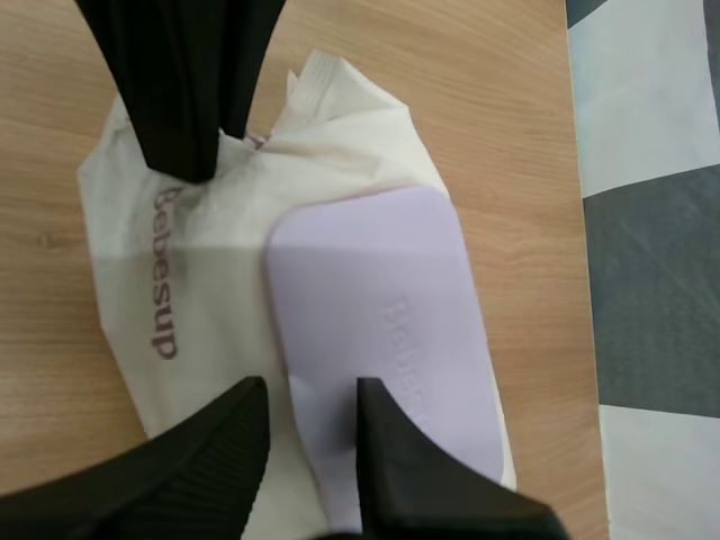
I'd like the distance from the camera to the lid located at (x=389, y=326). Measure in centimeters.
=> 13
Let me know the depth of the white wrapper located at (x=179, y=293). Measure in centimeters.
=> 12
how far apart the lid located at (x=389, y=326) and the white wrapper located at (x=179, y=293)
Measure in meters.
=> 0.06
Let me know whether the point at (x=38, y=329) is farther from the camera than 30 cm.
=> No.
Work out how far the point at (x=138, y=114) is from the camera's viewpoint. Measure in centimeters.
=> 12
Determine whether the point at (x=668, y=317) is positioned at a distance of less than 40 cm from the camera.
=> Yes.
